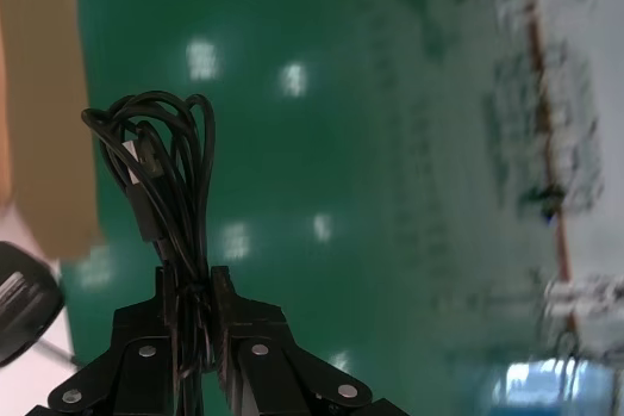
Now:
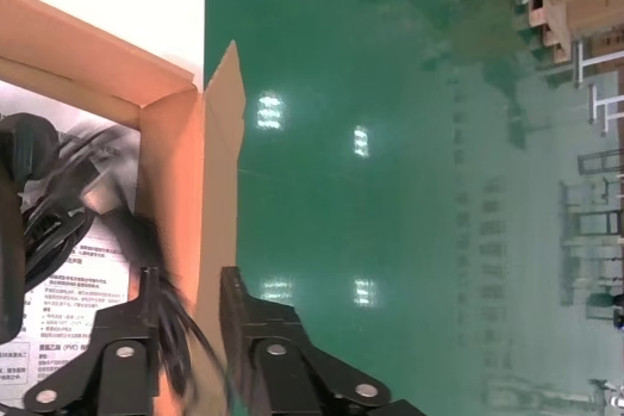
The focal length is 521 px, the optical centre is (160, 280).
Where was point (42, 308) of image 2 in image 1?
out of view
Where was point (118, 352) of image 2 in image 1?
on the gripper
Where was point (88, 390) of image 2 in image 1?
on the gripper
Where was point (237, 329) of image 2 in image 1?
on the gripper
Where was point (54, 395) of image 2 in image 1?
on the gripper
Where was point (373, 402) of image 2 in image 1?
on the gripper
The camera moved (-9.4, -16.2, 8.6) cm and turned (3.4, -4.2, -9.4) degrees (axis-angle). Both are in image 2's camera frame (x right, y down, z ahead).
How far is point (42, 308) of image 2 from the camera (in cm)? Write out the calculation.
Same point in image 1: out of view, so can't triangulate
Depth ≈ 32.6 cm
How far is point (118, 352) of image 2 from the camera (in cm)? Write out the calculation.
Same point in image 1: it moves with the camera, so can't triangulate
Depth ≈ 11.2 cm
